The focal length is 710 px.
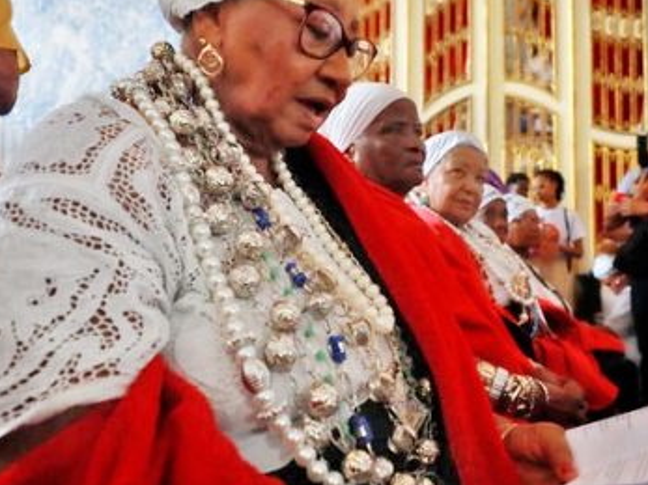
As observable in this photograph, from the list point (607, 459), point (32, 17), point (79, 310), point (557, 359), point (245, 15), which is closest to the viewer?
point (79, 310)

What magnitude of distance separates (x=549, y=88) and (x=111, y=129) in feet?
17.9

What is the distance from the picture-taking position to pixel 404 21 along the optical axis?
6.12 m

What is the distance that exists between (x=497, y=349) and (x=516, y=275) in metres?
0.66

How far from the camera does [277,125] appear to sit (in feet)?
2.78

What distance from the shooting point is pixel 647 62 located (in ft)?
18.0

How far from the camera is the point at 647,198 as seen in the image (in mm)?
3100

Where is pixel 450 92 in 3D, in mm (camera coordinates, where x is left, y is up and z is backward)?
(-1070, 1253, -5873)

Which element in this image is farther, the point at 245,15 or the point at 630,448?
the point at 245,15

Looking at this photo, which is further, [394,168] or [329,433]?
[394,168]

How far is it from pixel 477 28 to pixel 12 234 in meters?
5.72

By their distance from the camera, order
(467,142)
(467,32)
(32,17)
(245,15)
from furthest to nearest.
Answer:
(32,17) > (467,32) > (467,142) > (245,15)

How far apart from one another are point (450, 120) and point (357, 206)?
5194 millimetres

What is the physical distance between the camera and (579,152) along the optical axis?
218 inches

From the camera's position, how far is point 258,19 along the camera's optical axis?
0.82 metres

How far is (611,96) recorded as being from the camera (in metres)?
5.54

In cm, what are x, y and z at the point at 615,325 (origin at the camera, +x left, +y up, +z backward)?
(-166, -47, -387)

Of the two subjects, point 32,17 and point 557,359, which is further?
point 32,17

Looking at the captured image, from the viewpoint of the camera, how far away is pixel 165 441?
508 mm

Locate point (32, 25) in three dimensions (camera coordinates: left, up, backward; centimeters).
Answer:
(286, 215, -742)

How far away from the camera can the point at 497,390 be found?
122 cm

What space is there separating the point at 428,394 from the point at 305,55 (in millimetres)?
413

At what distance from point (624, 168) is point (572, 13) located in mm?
1318
